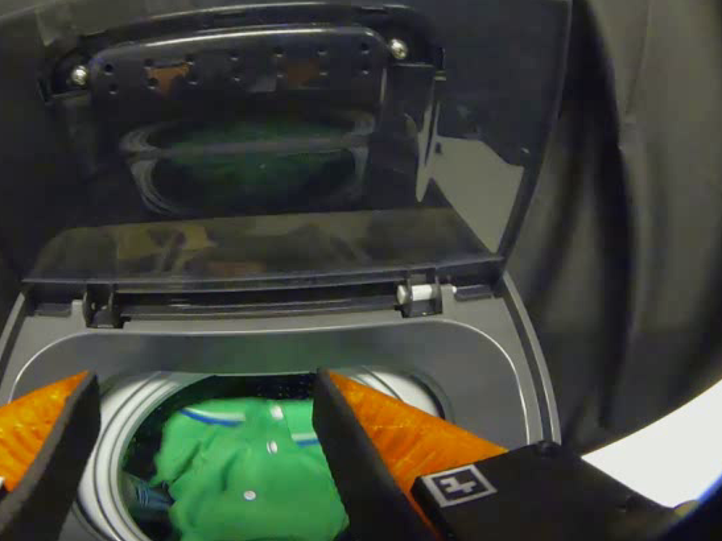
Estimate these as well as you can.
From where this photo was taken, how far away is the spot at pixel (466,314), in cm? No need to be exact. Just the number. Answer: 30
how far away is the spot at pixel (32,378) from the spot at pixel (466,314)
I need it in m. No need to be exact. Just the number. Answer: 0.32
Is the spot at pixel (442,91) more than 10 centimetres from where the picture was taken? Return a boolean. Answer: true
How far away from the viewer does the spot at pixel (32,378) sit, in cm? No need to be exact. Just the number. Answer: 25
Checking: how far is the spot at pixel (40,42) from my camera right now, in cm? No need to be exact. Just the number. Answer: 14
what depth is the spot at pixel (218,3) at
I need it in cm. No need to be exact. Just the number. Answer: 15
